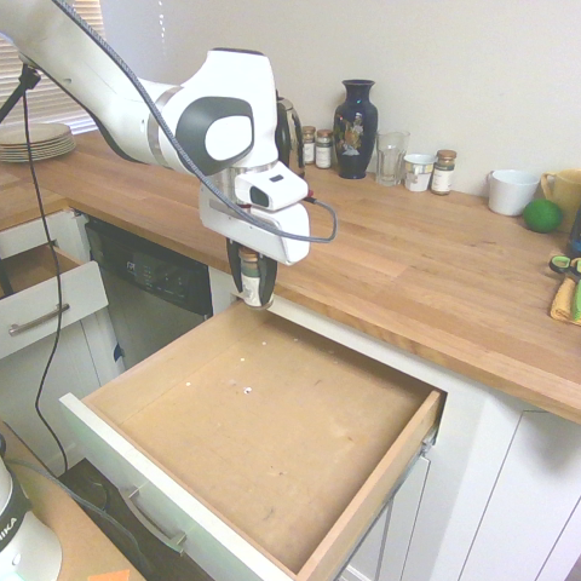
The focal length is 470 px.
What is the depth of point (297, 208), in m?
0.61
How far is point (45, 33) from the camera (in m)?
0.38
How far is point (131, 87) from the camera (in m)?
0.55
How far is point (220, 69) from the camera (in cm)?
52.4
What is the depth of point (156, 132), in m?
0.51
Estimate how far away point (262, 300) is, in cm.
72.2
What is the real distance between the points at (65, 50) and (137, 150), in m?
0.12
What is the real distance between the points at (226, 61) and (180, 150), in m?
0.12
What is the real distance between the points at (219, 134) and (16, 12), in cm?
21.2
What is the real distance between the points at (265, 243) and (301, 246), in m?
0.06
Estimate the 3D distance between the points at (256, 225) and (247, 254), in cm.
9.1
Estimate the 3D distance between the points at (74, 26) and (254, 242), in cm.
32.5
